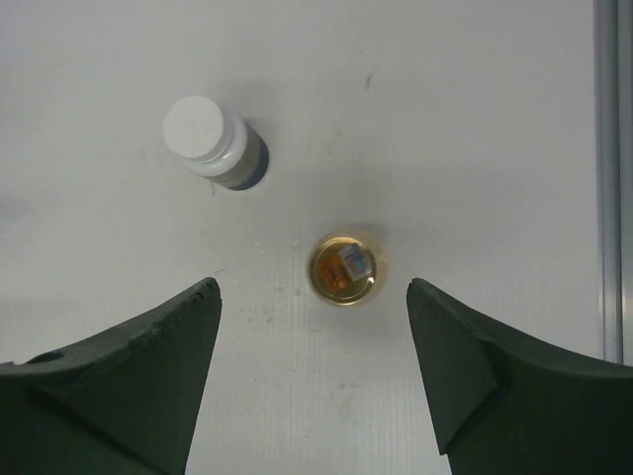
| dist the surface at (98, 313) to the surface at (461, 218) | 30.9 cm |
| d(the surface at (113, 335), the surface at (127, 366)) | 1.5 cm |
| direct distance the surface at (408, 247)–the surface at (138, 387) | 23.9 cm |
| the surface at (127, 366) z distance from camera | 7.6 cm |
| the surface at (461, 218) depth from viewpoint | 28.8 cm |
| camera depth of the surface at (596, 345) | 27.1 cm |
